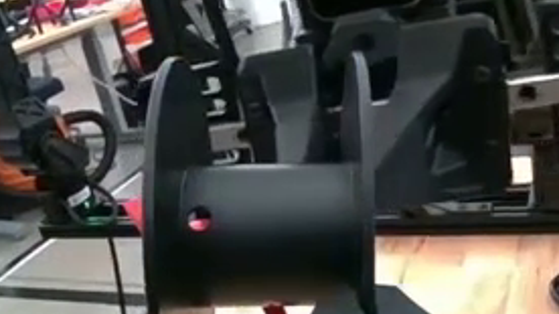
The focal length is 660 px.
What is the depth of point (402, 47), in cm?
20.7
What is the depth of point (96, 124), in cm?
353.3
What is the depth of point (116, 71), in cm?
380.9
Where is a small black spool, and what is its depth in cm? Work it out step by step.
Position in the image: (256, 229)
Endpoints: (144, 238), (372, 232)
Size in the image = sqrt((372 - 144)^2 + (238 - 232)^2) = 228 px
Real size: about 3.8 cm
Distance = focal length * real size / size in the image = 660 * 3.8 / 228 = 11.0 cm
